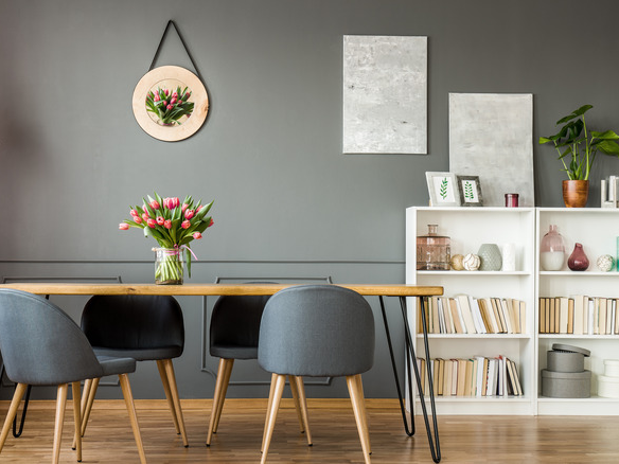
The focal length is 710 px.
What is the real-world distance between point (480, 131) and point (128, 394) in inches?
109

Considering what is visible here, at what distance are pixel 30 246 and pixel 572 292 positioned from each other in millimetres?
3454

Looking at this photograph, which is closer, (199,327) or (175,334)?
(175,334)

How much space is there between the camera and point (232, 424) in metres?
3.97

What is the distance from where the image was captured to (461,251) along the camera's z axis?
4.55 m

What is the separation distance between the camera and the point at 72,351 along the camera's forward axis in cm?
276

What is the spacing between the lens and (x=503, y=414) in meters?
4.28

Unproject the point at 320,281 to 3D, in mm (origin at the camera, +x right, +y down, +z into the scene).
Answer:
(70, 313, 4501)

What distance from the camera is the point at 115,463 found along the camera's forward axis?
124 inches

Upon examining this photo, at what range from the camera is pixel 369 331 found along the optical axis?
116 inches

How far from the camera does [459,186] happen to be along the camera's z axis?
14.5 ft

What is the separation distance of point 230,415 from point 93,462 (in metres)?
1.15

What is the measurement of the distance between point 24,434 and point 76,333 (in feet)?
4.11

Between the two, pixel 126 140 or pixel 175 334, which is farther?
pixel 126 140

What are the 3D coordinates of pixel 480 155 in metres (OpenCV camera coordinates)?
(1.10, -0.49, 4.55)

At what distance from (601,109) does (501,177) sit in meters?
0.81

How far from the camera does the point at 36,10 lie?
4420mm

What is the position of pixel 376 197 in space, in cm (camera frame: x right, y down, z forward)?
(43, -22, 452)

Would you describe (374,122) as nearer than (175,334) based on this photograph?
No

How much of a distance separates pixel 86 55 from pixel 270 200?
1471 millimetres

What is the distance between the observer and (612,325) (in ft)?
14.5
